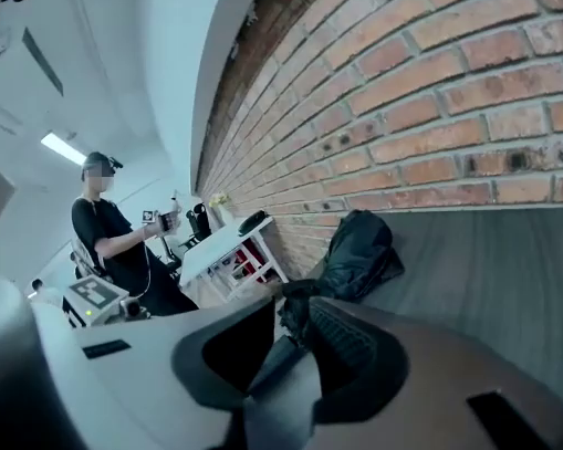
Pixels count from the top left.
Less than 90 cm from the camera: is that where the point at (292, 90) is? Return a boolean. true
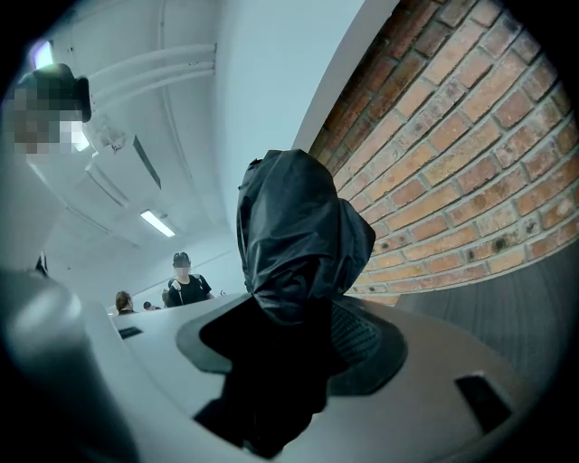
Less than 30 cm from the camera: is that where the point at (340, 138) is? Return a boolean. false
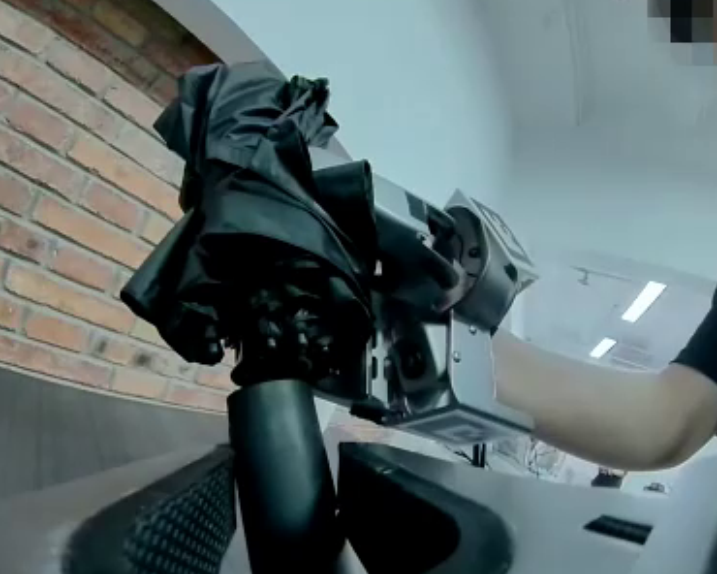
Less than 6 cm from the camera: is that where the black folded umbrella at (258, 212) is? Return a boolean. false
